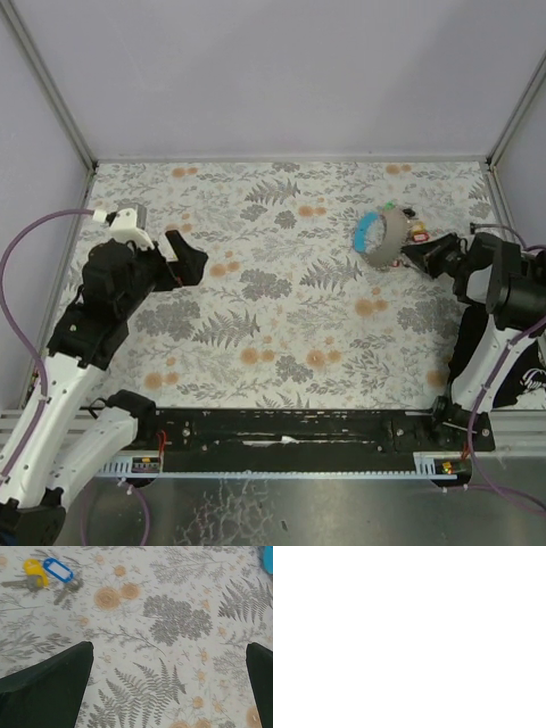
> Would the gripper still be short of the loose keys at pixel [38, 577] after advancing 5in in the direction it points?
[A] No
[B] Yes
B
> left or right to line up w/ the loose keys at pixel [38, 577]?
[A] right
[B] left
B
